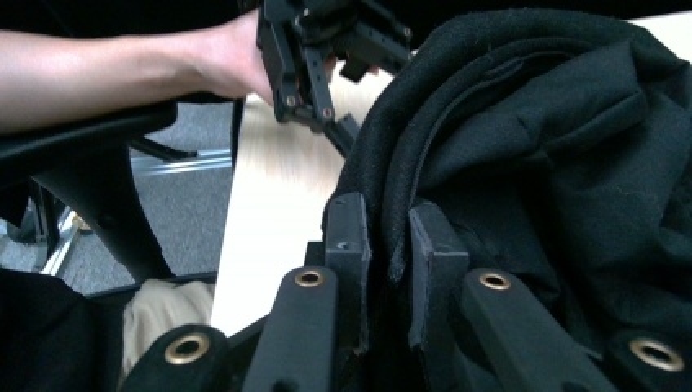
(1) Give me the difference in range between the surface at (154, 75) and the hat @ (555, 147), the first being farther. Measure in m.
Solution: 0.180 m.
(2) Out of the surface at (224, 129) and the surface at (110, 144), which is closer in?
Solution: The surface at (110, 144).
(3) In this picture, how far from the camera is the surface at (203, 301), in m?
Solution: 0.357 m.
(4) Let me check the distance from the surface at (224, 129) to the hat @ (555, 147). Measure in m.
Solution: 1.335 m.
(5) Tell me how far it is between the surface at (110, 144) and the surface at (523, 18). Measure in m.
Solution: 0.347 m.
(6) Estimate the camera's range to the surface at (593, 84). Measure in m.
Solution: 0.109 m.
(7) Give me the depth of the surface at (384, 365). Measure in m.
Solution: 0.092 m.
(8) the surface at (523, 18) further than 0.2 m from cam
Solution: No.
